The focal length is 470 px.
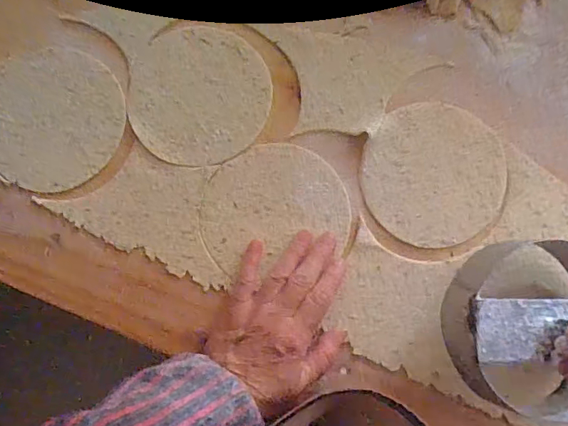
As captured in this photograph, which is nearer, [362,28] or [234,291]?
[234,291]

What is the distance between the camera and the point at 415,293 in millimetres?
435

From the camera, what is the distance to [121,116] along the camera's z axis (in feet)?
1.452

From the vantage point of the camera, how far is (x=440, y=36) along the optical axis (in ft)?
1.535

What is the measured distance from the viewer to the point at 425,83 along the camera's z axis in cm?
46.1

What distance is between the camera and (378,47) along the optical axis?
463mm

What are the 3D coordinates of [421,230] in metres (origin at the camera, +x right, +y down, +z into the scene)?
(0.126, 0.016, 0.442)

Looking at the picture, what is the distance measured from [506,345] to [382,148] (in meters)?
0.196

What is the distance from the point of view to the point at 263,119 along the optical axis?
448 mm

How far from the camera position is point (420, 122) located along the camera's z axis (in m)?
0.455

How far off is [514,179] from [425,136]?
0.093 m

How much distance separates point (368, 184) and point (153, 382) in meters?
0.253

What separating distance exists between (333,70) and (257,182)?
0.432 feet

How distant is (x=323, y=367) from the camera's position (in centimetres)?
40.1

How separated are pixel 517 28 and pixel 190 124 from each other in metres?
0.334

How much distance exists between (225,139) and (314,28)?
0.142 meters

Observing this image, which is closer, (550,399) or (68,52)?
(550,399)

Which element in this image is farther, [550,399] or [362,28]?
[362,28]

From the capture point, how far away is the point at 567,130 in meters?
0.465

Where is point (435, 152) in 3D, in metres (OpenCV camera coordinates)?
(0.142, -0.057, 0.453)

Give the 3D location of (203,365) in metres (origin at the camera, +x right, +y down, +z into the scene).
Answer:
(-0.061, 0.116, 0.354)
